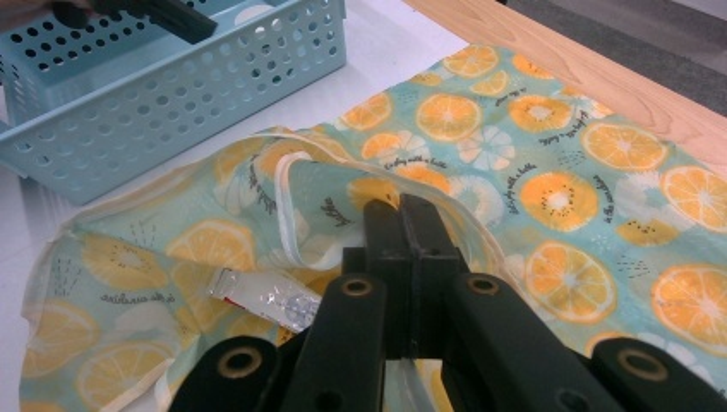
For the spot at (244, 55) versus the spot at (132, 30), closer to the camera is the spot at (244, 55).
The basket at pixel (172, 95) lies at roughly 28 centimetres from the camera.
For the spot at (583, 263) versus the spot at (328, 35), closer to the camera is the spot at (583, 263).
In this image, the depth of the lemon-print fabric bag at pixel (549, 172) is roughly 26 centimetres.
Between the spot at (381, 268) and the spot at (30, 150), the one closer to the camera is the spot at (381, 268).
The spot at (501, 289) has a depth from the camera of 7 centimetres.
